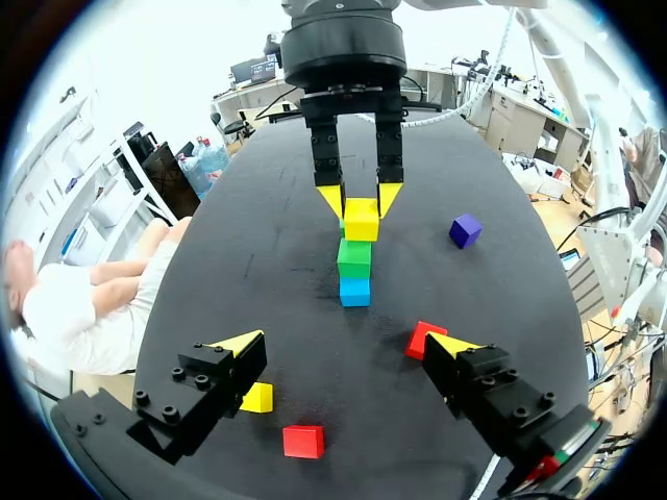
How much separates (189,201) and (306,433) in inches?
77.85

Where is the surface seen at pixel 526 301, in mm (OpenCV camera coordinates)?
(240, 61, 208)

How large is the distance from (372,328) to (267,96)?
10.330 feet

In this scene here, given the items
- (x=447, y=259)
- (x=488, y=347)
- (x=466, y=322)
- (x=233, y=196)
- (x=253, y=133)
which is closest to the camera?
(x=488, y=347)

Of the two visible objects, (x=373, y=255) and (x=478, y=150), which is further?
(x=478, y=150)

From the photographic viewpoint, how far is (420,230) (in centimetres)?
29.1

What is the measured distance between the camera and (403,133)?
0.472 metres

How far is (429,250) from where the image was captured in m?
0.271

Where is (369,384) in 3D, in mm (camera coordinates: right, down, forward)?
(25, 128, 188)

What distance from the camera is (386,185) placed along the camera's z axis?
17.4 centimetres

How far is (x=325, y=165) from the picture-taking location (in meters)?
0.169

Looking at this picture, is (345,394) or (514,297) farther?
(514,297)

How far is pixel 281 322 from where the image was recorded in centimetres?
23.5

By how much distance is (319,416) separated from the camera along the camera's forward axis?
0.565 ft

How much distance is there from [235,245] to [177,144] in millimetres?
2211

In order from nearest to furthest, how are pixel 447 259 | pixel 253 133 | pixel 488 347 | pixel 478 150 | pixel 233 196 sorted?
1. pixel 488 347
2. pixel 447 259
3. pixel 233 196
4. pixel 478 150
5. pixel 253 133

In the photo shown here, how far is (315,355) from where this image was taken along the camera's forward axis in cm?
21.1

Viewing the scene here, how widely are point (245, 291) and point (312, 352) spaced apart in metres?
0.120

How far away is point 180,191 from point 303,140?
60.58 inches

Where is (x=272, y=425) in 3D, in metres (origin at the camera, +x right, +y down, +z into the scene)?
(-0.073, 0.176, 0.166)

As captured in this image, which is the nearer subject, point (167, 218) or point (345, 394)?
point (345, 394)

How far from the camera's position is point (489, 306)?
0.216 m

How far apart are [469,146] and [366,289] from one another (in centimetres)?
46.9
